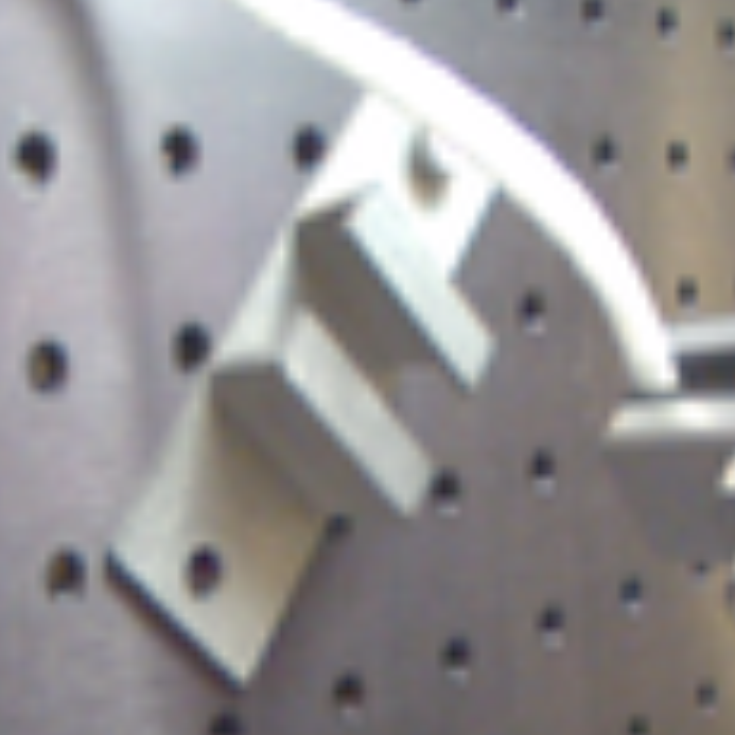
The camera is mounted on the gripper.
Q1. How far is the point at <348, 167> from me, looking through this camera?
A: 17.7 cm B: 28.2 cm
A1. A

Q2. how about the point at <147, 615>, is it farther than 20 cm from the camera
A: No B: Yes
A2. A

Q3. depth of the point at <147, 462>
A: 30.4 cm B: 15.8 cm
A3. B

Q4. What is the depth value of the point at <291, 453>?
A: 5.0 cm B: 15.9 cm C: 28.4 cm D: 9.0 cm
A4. B

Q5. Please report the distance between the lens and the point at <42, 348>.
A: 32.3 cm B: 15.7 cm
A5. B

